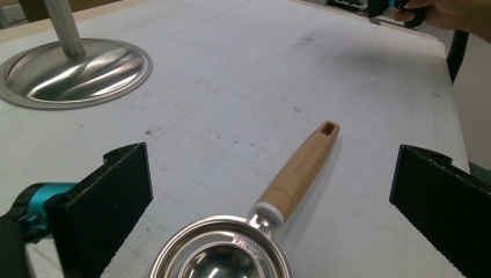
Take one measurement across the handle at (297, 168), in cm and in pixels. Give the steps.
Actual size ≈ 2.2 cm
Edges: (287, 162), (313, 179)
Size in the image = sqrt((313 - 287)^2 + (179 - 162)^2) = 31 px
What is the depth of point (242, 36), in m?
0.386
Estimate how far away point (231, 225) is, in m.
0.152
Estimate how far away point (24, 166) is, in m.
0.176
